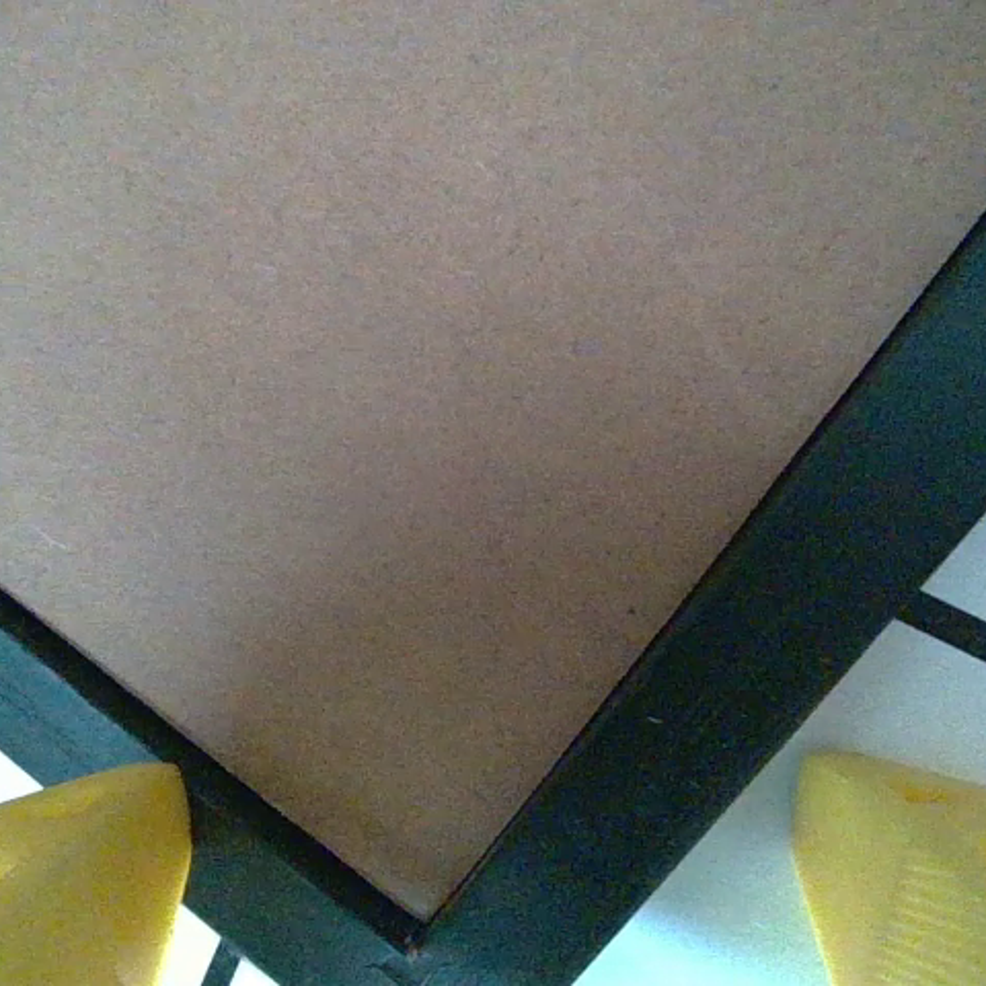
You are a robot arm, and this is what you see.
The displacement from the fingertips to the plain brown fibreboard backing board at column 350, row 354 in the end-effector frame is 2 centimetres left, 5 centimetres up and 2 centimetres forward.
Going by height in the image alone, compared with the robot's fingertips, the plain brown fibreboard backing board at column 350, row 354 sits higher.
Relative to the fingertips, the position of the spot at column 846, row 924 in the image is lower.
